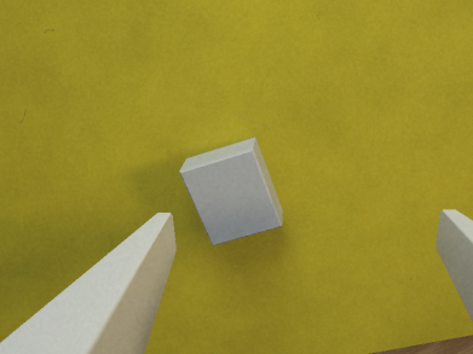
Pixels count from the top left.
### Left of the end effector or right of it, where's the block? Answer in a sentence.
In this image, the block sits on the gripper's left.

### What's the approach-axis offset to the block from the fingertips? I need it in metres. Answer in a sentence.
Moving straight along its axis, the tool tip reaches the level of the block after 0.040 m.

